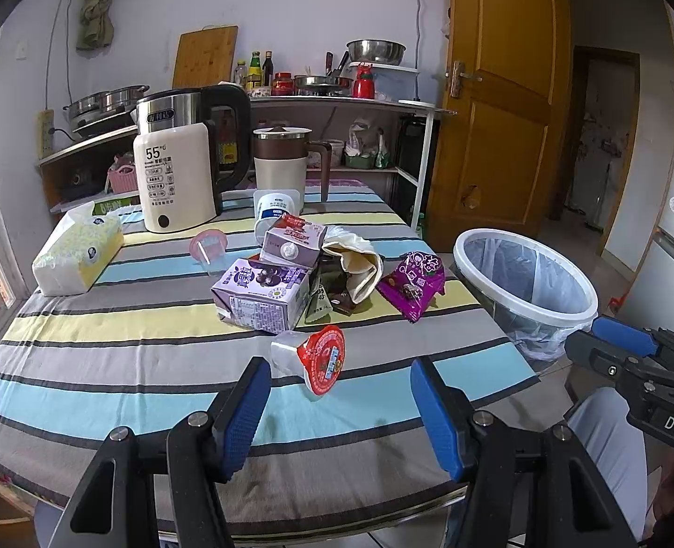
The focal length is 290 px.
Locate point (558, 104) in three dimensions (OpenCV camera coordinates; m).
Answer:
(1.199, -0.952, 1.009)

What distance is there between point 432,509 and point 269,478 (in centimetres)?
9.7

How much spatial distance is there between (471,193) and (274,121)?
3.346 ft

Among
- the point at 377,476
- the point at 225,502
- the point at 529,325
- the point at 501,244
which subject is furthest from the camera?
the point at 501,244

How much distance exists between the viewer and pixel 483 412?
7.3 centimetres

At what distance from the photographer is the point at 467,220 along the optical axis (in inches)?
53.88

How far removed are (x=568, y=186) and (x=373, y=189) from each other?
2.393 m

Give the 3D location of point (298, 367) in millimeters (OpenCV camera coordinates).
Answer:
(-26, 63, 188)

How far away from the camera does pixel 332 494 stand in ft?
0.403

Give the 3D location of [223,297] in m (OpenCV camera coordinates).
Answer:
(-0.093, 0.019, 0.222)

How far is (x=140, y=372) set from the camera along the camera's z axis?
0.590 ft

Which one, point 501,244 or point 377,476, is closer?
point 377,476

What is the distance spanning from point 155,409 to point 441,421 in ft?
0.609

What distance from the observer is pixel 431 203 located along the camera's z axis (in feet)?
4.286

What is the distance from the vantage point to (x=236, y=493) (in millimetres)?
118

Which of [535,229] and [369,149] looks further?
[535,229]

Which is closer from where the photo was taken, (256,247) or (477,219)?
(256,247)

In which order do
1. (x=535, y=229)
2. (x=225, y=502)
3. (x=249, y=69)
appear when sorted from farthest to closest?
(x=535, y=229) > (x=249, y=69) > (x=225, y=502)

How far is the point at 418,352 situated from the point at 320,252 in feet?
0.393

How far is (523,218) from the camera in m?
1.399

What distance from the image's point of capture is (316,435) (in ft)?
0.513

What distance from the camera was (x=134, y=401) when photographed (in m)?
0.157

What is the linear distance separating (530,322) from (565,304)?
17.7cm
